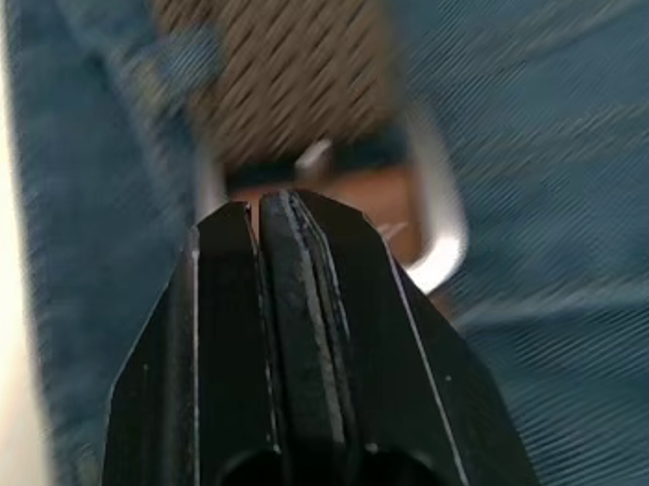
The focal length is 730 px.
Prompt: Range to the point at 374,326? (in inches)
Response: 3 inches

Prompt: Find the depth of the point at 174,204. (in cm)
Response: 12 centimeters

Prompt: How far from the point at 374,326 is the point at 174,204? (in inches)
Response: 2 inches

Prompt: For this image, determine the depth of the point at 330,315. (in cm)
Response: 7 centimeters

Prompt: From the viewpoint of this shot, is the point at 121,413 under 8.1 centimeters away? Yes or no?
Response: Yes

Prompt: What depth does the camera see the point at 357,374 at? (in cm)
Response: 6 centimeters

